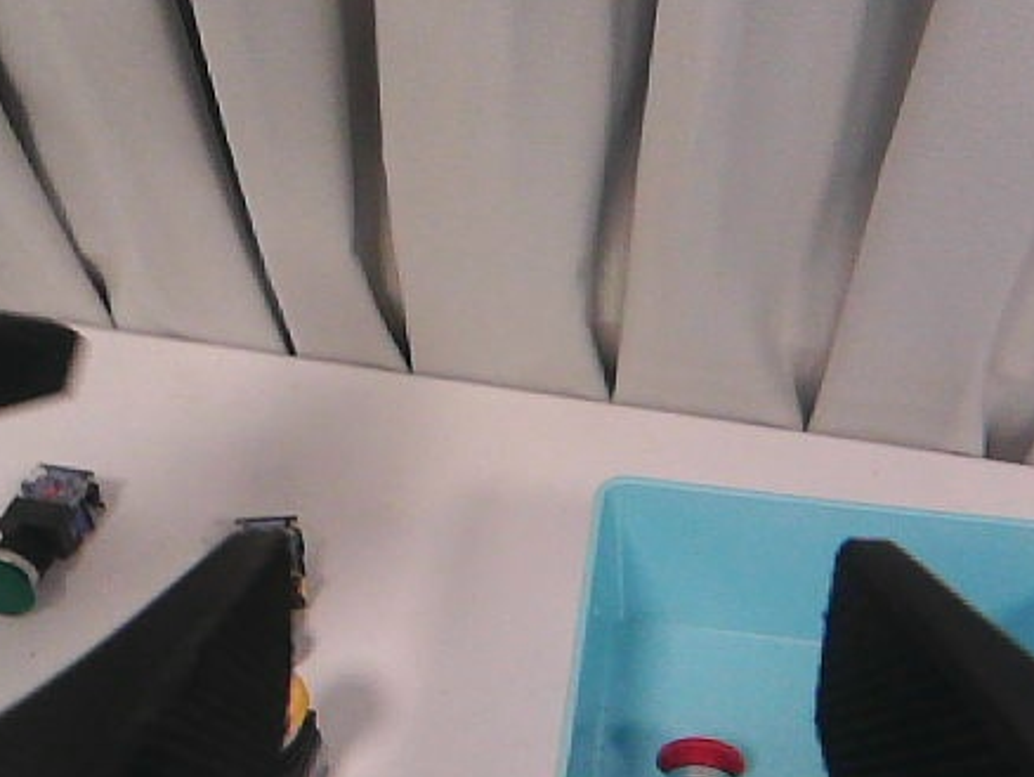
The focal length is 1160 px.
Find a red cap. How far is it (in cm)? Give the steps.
Location: (695, 749)
Edge pixels: (660, 752), (744, 758)
Size in the image = √((744 - 660)² + (758 - 752)²) = 84 px
Physical size ≈ 3.6 cm
Distance from the camera = focal length × physical size / size in the image = 1160 × 3.6 / 84 = 49.7 cm
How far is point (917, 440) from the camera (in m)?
0.676
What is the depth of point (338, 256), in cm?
65.2
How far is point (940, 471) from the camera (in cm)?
67.5
